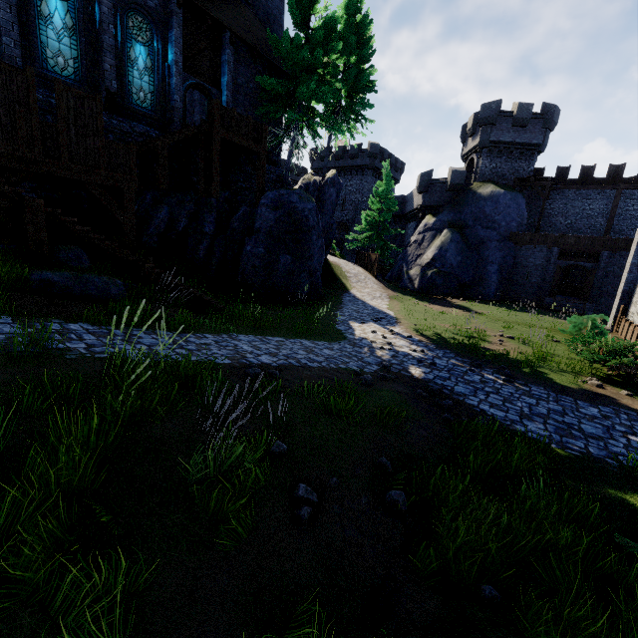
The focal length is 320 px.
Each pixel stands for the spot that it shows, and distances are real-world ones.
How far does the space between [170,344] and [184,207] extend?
1035cm

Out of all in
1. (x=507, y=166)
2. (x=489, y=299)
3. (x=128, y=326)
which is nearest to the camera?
(x=128, y=326)

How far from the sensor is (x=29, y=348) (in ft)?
15.4

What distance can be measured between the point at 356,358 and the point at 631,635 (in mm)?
7370

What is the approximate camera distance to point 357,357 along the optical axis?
1016 centimetres

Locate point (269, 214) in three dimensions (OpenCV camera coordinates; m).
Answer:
(-2.63, -5.55, 17.00)

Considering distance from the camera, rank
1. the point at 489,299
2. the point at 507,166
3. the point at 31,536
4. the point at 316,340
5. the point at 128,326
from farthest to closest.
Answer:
the point at 507,166
the point at 489,299
the point at 316,340
the point at 128,326
the point at 31,536

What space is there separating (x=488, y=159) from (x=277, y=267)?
25645 mm

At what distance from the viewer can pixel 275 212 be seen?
17.0 metres

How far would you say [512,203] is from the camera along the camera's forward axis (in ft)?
91.4

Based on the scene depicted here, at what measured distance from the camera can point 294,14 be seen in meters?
16.7

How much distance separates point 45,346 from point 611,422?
39.3 ft

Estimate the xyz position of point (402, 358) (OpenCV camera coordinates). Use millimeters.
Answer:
(2817, 1333, 10797)

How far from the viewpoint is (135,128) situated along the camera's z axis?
14.0 meters

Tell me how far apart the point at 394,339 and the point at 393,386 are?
5.03 m

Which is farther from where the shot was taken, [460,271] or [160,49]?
[460,271]

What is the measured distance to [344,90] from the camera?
2308cm

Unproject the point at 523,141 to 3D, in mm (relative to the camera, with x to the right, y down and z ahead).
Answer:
(18995, -16499, 29578)

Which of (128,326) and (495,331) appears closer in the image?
(128,326)

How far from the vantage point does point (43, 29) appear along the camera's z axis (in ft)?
37.7

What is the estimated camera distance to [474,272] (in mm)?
27359

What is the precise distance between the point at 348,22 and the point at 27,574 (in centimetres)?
2967

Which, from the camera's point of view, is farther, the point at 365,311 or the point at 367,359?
the point at 365,311
